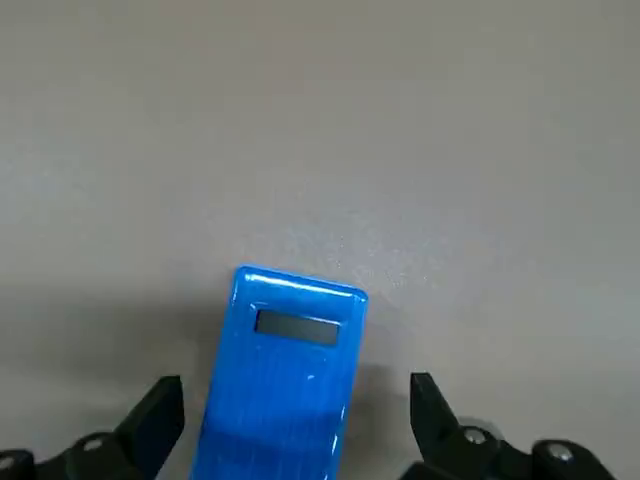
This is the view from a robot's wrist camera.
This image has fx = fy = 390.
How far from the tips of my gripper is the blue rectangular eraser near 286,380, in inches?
About 0.6 inches.
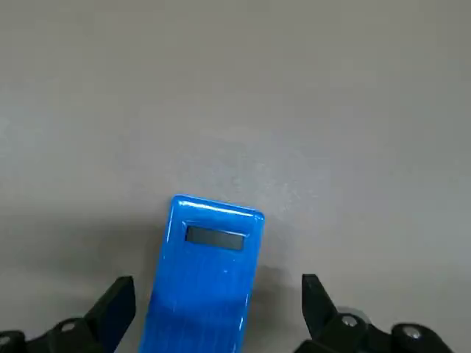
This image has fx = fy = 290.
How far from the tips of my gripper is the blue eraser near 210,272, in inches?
About 0.4 inches.
